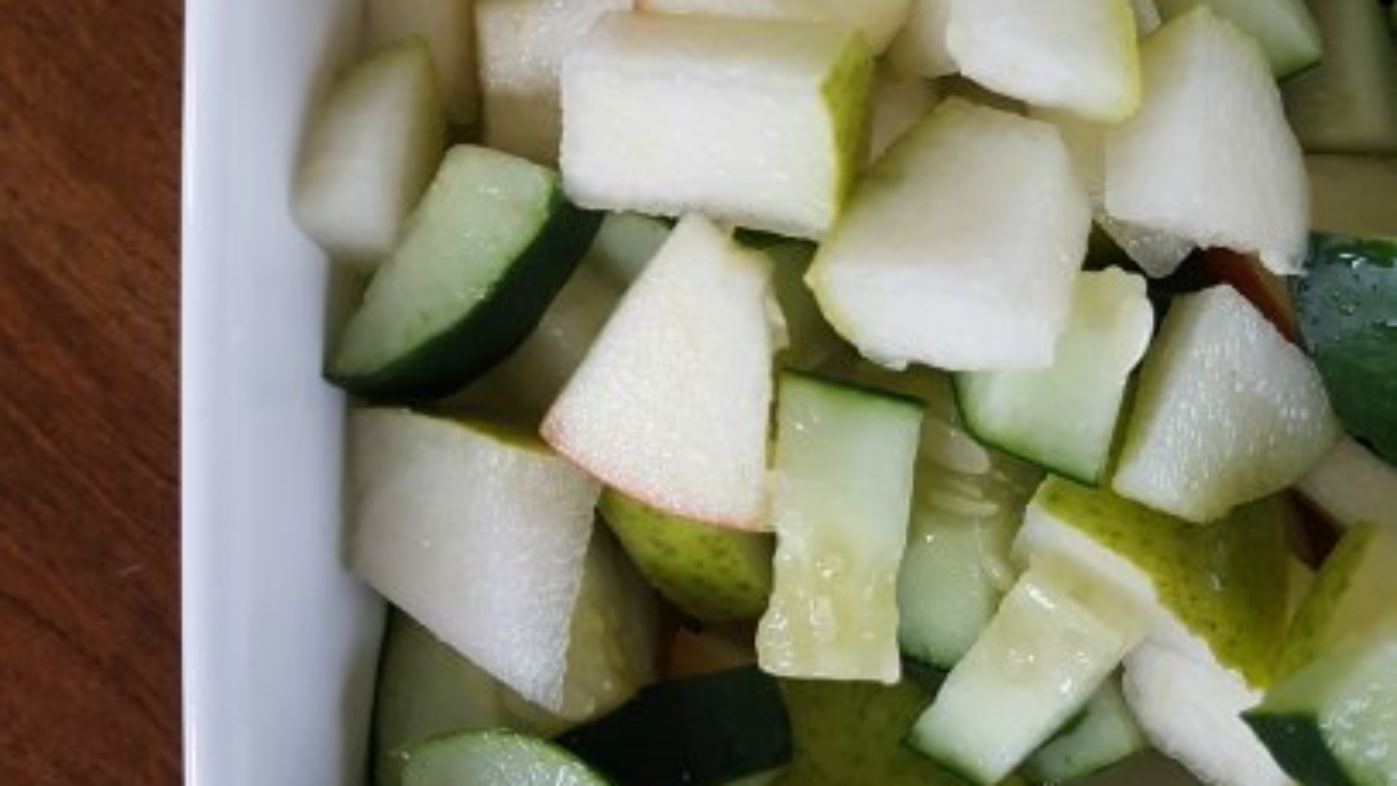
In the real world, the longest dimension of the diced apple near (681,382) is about 2.3cm.
